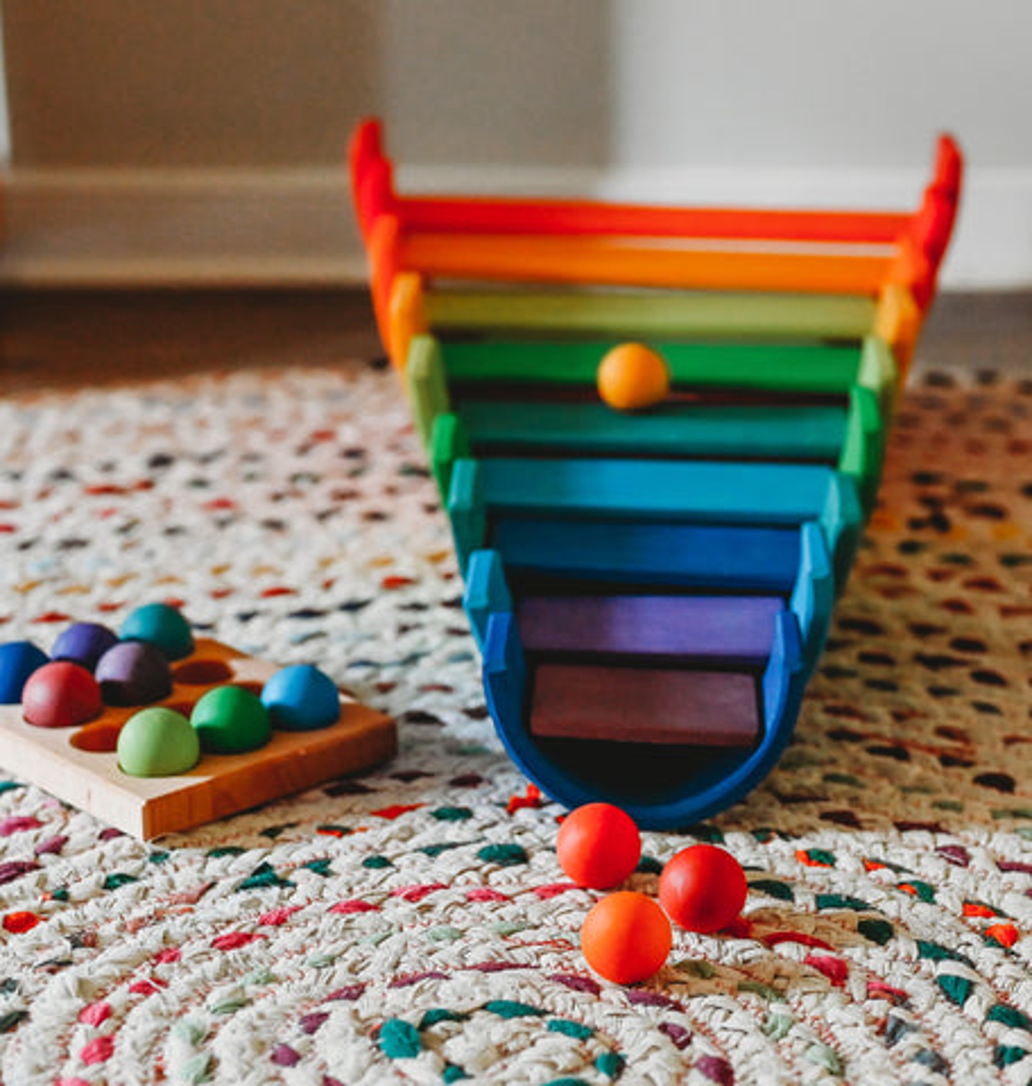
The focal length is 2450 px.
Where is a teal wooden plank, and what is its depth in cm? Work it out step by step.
Pixel: (657, 498)
Endpoints: (453, 489), (856, 503)
Size in the image = sqrt((856 - 453)**2 + (503 - 489)**2) = 403 px
Actual size ~ 21.7 cm
Depth = focal length * actual size / size in the image = 2450 * 21.7 / 403 = 131.9 cm
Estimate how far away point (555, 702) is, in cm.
118.0
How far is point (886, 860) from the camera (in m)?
1.142
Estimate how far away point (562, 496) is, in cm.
132.2
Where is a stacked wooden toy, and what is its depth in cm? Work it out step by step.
Pixel: (650, 460)
Endpoints: (637, 209), (664, 826)
Size in the image = sqrt((664 - 637)**2 + (826 - 209)**2) = 618 px
Actual size ~ 35.0 cm
Depth = focal length * actual size / size in the image = 2450 * 35.0 / 618 = 138.8 cm
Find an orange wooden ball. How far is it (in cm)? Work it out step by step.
Pixel: (625, 937)
Endpoints: (614, 983), (637, 892)
Size in the image = sqrt((637 - 614)**2 + (983 - 892)**2) = 94 px
Actual size ~ 4.0 cm
Depth = focal length * actual size / size in the image = 2450 * 4.0 / 94 = 104.3 cm
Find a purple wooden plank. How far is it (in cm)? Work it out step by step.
Pixel: (652, 625)
Endpoints: (519, 623), (772, 627)
Size in the image = sqrt((772 - 519)**2 + (627 - 623)**2) = 253 px
Actual size ~ 12.7 cm
Depth = focal length * actual size / size in the image = 2450 * 12.7 / 253 = 123.0 cm
